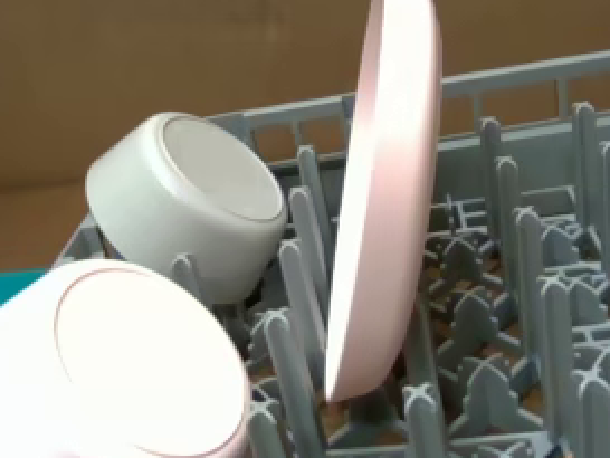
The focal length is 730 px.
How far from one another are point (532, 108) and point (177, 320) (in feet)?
0.965

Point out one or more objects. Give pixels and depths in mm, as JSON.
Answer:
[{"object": "grey-white bowl", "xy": [186, 202], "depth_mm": 366}, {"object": "white bowl", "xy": [99, 414], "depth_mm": 237}, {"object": "pink plate", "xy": [385, 179], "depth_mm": 232}]

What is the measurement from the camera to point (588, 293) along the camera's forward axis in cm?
37.0

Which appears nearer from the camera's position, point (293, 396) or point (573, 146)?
point (293, 396)

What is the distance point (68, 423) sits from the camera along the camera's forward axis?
232 millimetres

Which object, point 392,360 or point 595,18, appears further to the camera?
point 595,18

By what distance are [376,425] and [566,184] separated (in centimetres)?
21.7

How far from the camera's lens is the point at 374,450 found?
32.5cm

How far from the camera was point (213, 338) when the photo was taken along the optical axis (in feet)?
0.993

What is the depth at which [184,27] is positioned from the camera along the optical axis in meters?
0.612

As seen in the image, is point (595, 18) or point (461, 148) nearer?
point (461, 148)

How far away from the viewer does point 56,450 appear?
229 millimetres

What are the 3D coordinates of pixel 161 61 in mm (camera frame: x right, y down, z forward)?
(-127, -149, 632)

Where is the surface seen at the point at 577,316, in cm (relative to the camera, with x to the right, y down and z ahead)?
(13.8, 4.4, 37.4)

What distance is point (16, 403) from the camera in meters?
0.234

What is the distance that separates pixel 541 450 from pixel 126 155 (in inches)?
9.63

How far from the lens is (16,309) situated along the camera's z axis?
260 millimetres

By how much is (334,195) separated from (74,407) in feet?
0.966
